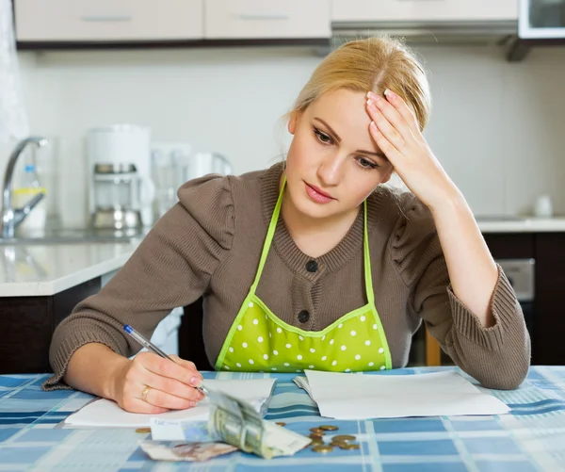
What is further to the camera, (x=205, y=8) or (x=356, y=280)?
(x=205, y=8)

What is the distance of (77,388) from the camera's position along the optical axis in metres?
1.04

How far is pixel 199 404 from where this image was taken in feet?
3.14

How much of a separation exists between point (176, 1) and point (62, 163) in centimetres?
78

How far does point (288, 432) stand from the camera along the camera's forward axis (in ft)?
2.56

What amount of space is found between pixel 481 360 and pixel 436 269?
0.68 ft

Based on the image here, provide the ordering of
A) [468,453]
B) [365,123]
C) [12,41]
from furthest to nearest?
[12,41], [365,123], [468,453]

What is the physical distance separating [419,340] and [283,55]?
1.19 m

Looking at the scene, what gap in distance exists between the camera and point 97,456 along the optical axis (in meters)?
0.75

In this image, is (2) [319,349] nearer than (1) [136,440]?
No

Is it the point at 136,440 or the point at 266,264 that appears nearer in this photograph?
the point at 136,440

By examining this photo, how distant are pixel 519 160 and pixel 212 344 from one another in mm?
2037

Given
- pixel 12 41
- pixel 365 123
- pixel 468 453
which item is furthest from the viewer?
pixel 12 41

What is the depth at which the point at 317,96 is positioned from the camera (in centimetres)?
120

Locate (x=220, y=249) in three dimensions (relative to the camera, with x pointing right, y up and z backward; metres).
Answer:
(-0.10, -0.02, -1.29)

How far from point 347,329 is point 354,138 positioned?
0.30 metres

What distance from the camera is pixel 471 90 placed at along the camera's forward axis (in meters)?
2.98

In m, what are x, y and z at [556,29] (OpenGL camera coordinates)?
(0.93, 0.70, -2.65)

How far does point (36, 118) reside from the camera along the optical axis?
3000mm

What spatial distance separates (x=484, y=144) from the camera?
9.83ft

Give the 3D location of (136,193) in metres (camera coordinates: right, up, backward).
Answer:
(-0.52, 0.15, -2.79)

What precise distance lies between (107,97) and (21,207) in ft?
2.22

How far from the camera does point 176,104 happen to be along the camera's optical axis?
9.85 ft
